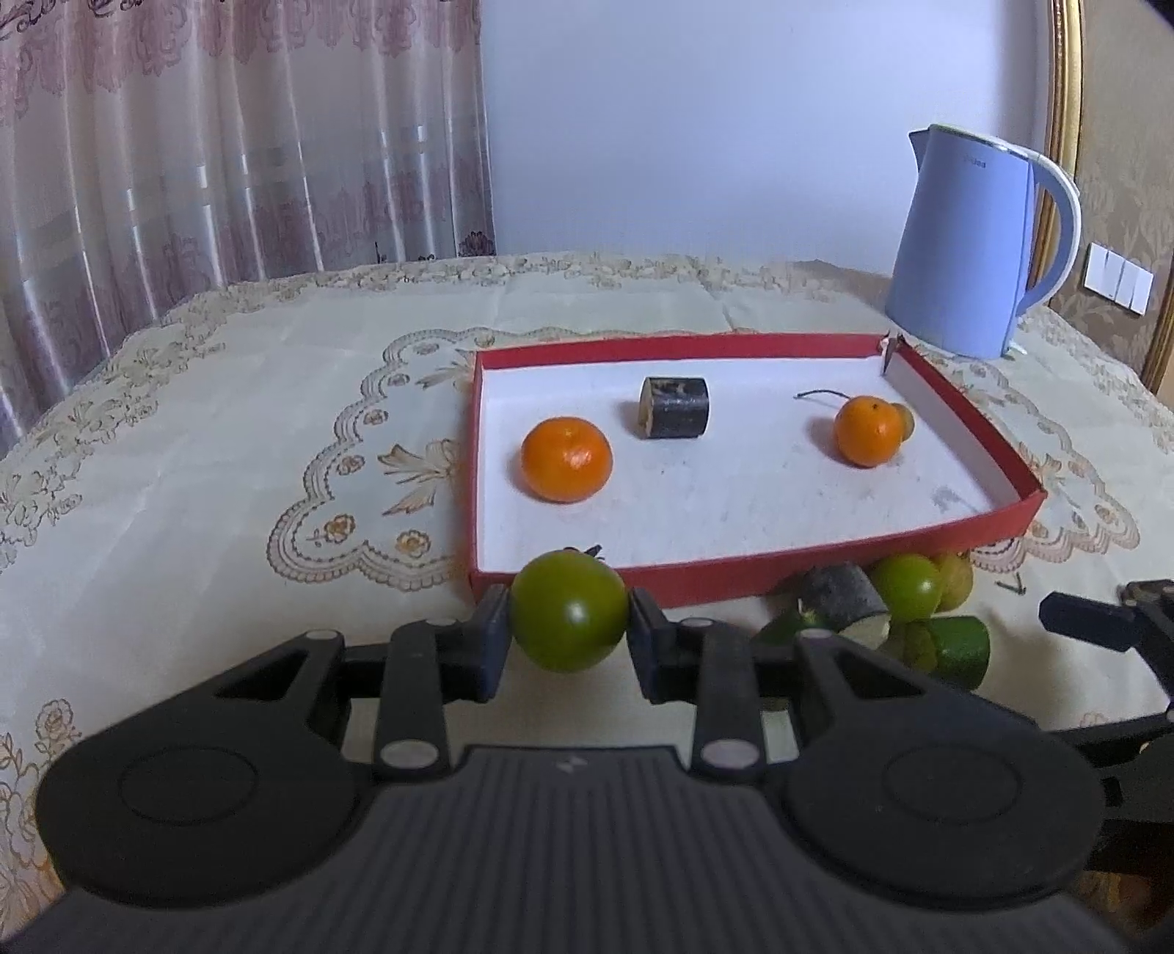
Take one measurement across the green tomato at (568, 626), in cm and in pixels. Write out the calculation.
Real span ≈ 3.2 cm
Edges: (568, 550), (568, 672)
Span in the image = 672 − 550 = 122 px
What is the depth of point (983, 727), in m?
0.052
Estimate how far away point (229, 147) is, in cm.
66.5
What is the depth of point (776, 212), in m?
1.035
